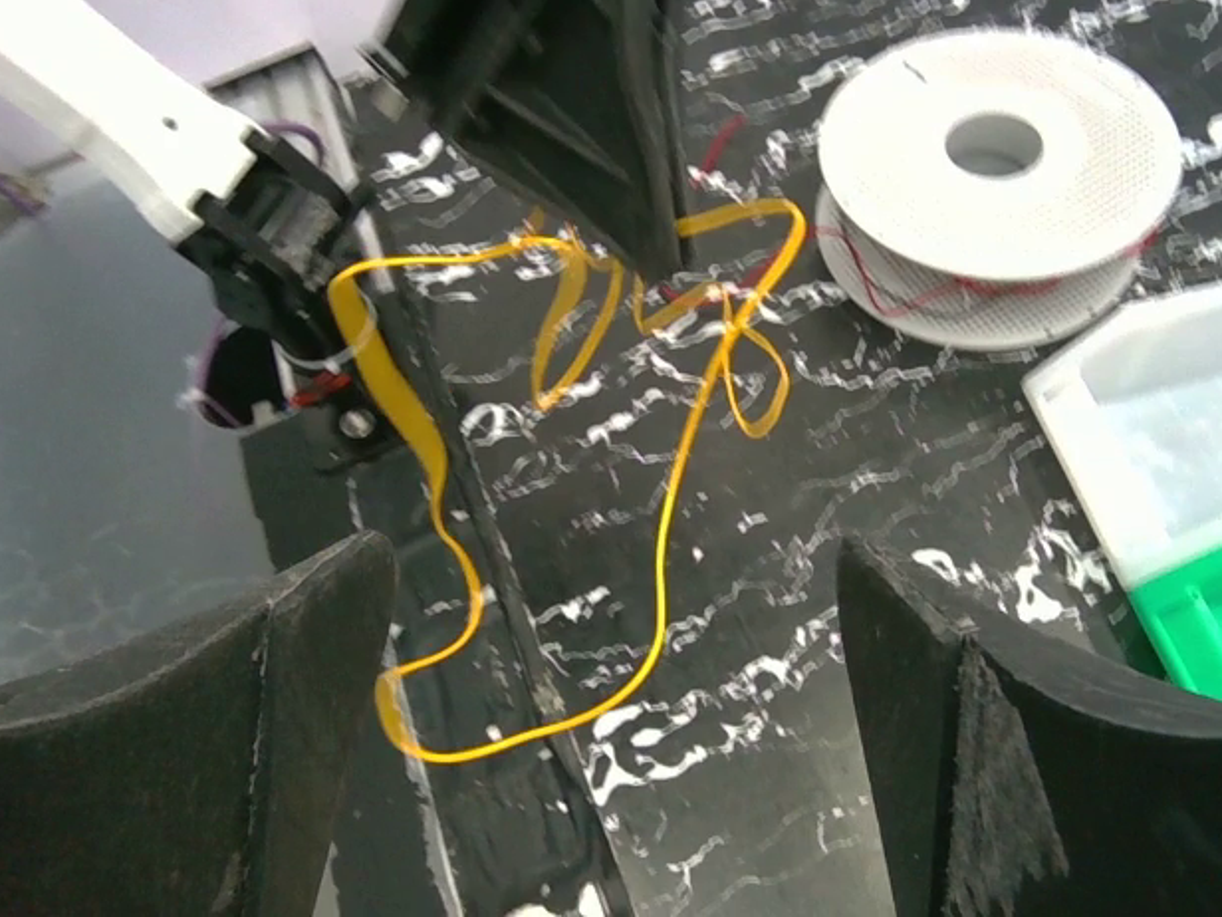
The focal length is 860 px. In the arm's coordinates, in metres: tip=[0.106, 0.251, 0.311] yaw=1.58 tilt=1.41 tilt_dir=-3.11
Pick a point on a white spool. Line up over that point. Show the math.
White spool: pixel (1084, 163)
Spot straight below the gripper: (731, 804)
Error right in the picture ≈ 0.223 m
Error up in the picture ≈ 0.315 m
Picture right, in the arm's axes = (cos(yaw), sin(yaw)) = (cos(1.58), sin(1.58)) = (-0.009, 1.000)
Picture up, in the arm's axes = (-sin(yaw), cos(yaw)) = (-1.000, -0.009)
Move = error right · picture right + error up · picture up = 0.223 · (-0.009, 1.000) + 0.315 · (-1.000, -0.009) = (-0.317, 0.220) m
Goal = tip + move = (0.106, 0.251) + (-0.317, 0.220) = (-0.211, 0.471) m
Length of the move = √((-0.317)² + 0.220²) = 0.386 m
Lined up before the move (within 0.02 m)? 0.386 ≥ 0.02, so no
